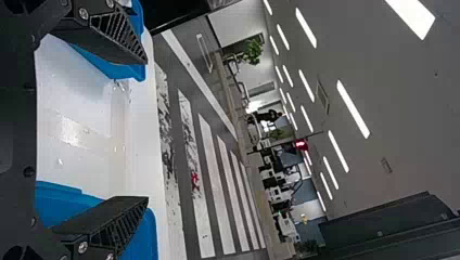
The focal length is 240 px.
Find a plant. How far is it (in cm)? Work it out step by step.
Position in the image: (253, 51)
Opposite edges: (249, 62), (256, 40)
Size in the image = sqrt((256 - 249)^2 + (62 - 40)^2) = 23 px
Actual size ≈ 84.3 cm
Depth = focal length * actual size / size in the image = 240 * 84.3 / 23 = 879.7 cm
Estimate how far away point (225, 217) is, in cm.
358.8
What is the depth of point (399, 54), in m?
2.65
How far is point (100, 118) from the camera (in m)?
0.49
